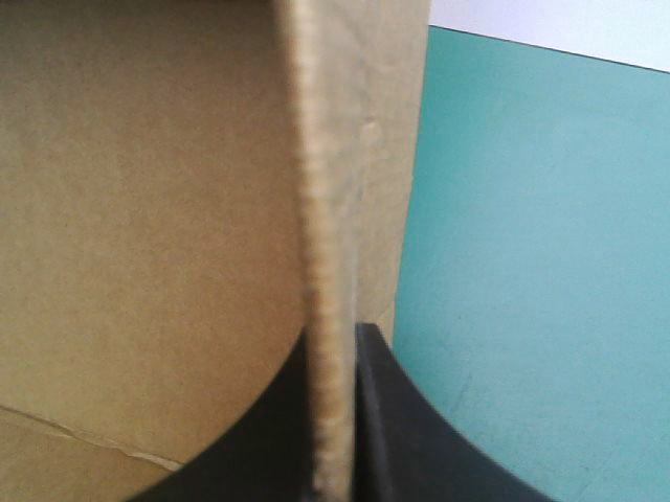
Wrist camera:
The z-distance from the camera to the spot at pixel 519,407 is 329 millimetres.
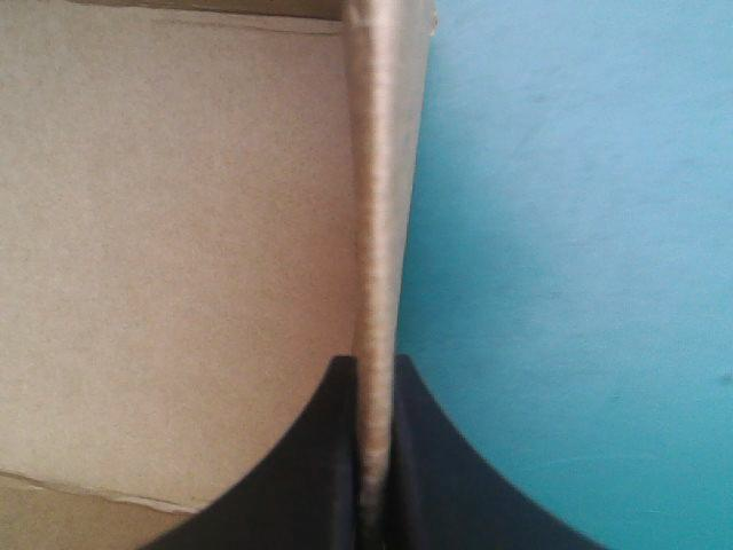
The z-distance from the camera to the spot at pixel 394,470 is 80 millimetres.
